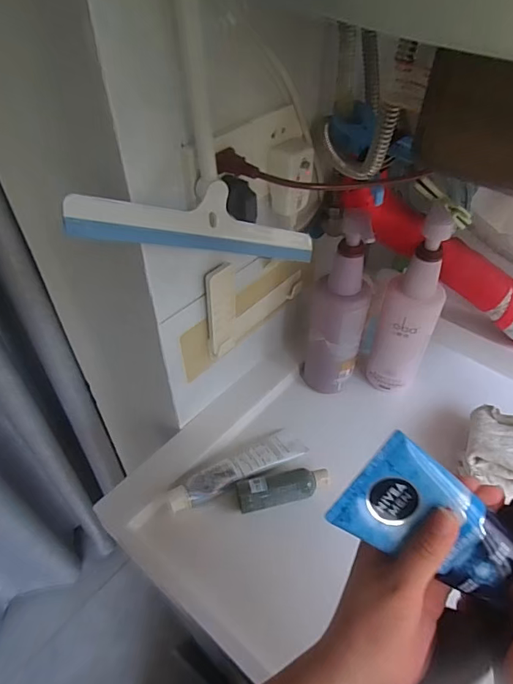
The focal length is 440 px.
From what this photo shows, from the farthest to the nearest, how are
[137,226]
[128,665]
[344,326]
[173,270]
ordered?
[128,665] > [344,326] > [173,270] > [137,226]

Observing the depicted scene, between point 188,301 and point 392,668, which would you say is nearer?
point 392,668

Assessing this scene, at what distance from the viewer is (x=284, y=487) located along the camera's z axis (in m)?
0.538

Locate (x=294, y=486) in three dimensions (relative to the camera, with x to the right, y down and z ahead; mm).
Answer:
(47, 177, 541)

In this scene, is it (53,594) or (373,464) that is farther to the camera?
(53,594)

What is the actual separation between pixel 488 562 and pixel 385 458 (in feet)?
0.281

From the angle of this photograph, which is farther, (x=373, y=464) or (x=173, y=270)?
(x=173, y=270)

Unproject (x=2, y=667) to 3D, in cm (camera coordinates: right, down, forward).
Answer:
(-58.0, 74.4, 100.8)

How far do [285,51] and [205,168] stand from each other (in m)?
0.147

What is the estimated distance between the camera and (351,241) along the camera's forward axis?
1.719 ft

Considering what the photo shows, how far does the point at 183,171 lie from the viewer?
40.3 cm

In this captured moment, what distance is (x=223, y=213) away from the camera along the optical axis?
0.419 m

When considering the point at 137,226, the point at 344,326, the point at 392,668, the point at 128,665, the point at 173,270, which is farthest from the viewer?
the point at 128,665

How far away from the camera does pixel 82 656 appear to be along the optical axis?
3.500ft

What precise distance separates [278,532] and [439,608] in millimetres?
239

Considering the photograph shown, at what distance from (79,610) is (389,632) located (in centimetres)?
111.8

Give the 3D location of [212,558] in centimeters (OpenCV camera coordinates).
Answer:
(-5.1, 24.8, 50.4)

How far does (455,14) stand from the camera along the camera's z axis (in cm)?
17.3

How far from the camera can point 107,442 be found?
94.8 cm

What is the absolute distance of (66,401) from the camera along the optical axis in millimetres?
876

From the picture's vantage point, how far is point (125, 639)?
1.116 metres

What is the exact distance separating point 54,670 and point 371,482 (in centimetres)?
115.0

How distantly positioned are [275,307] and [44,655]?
3.373 feet
